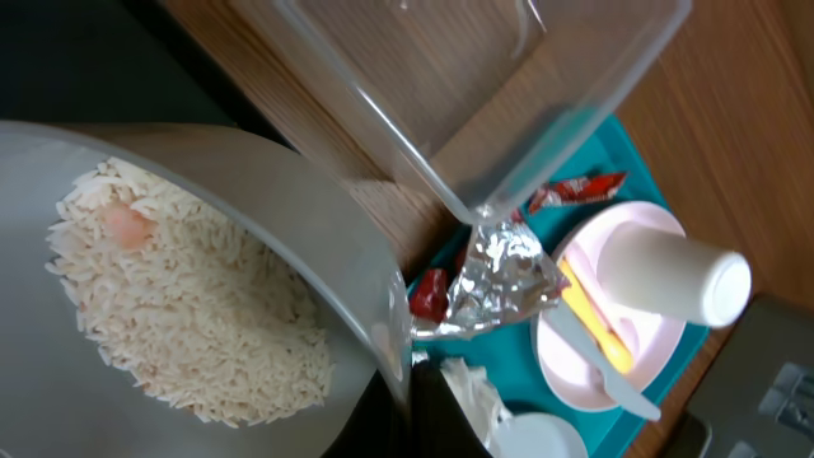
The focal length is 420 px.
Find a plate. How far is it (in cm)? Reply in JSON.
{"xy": [572, 377], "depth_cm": 36.4}
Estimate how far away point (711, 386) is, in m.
0.450
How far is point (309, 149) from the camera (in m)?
0.250
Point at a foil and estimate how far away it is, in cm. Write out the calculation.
Pixel: (510, 281)
Opposite edges: (469, 244), (496, 328)
Apparent size = √((496 − 469)² + (328 − 244)²) = 88 px
Physical size ≈ 5.9 cm
Distance from the camera = focal length × physical size ÷ apparent size = 420 × 5.9 ÷ 88 = 28.2 cm
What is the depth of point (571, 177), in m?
0.328
